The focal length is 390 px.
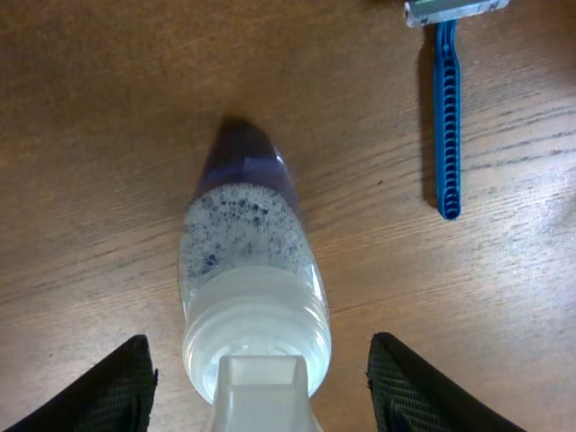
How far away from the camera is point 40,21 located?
0.174 meters

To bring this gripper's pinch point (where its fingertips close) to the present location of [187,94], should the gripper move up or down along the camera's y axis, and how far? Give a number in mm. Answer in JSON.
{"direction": "up", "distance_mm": 95}

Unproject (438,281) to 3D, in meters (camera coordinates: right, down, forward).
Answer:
(0.095, 0.041, 0.251)

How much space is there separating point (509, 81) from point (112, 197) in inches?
8.61

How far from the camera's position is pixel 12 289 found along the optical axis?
23.1 cm

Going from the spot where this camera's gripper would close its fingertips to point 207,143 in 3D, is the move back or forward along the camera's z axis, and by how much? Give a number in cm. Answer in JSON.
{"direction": "forward", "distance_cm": 10.9}

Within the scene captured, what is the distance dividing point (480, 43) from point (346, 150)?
82 millimetres

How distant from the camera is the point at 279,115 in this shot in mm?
201

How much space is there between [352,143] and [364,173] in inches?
0.73

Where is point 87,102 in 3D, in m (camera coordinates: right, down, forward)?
(-0.102, -0.057, 0.190)

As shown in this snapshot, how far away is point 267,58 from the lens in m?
0.189

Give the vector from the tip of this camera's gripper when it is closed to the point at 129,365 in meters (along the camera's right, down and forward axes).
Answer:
(-0.025, -0.004, -0.018)

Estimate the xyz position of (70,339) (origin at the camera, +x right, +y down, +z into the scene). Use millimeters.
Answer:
(-145, 82, 250)

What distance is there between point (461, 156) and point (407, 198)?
3.6 cm

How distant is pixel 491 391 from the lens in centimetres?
29.5

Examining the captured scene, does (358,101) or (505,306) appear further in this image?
(505,306)

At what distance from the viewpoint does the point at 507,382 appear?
292 mm

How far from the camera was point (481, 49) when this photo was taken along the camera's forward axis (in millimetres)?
196

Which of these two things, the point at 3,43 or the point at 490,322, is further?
the point at 490,322

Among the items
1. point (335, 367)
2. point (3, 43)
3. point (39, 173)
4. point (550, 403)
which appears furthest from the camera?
point (550, 403)

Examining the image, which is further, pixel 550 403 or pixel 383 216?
pixel 550 403

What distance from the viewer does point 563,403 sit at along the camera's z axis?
305mm

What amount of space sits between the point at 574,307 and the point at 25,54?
35.7 cm

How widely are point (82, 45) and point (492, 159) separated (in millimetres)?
220

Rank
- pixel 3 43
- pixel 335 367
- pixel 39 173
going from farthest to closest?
pixel 335 367 → pixel 39 173 → pixel 3 43

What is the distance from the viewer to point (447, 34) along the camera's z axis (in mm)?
189

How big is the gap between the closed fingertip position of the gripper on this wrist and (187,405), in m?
0.224
